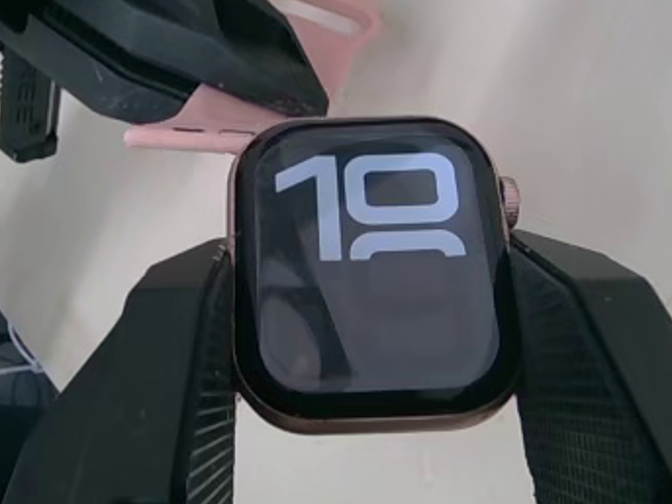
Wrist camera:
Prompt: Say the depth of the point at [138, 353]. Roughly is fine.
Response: Looks like 7 cm.

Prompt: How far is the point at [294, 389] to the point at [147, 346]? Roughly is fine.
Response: The distance is about 2 cm.

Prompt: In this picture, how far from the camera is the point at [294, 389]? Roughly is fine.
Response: Looks like 9 cm.

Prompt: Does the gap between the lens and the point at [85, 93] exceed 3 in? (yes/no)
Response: yes

